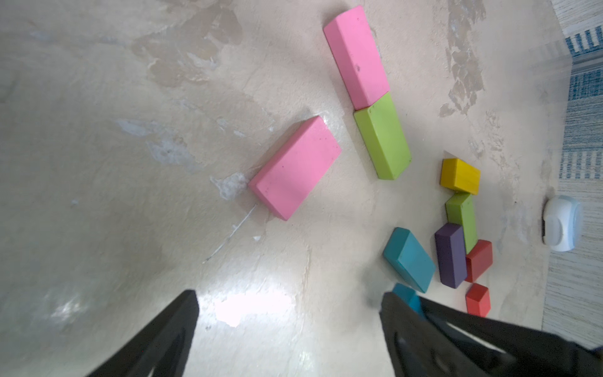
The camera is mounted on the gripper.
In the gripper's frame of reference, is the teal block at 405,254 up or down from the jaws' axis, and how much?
4.4 cm down
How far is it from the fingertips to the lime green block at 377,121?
around 12.8 cm
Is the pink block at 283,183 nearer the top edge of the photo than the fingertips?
yes
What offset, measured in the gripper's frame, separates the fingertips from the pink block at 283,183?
0.5 cm left; 3.4 cm up; 4.4 cm forward
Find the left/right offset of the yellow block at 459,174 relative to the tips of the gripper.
17.7 cm right
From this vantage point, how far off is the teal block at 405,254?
around 18.0 cm
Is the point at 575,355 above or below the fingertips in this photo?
below
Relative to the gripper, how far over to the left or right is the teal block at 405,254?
9.7 cm right
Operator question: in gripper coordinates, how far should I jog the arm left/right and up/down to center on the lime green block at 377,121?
6.3 cm right; 5.6 cm up
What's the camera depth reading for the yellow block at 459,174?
around 22.1 cm
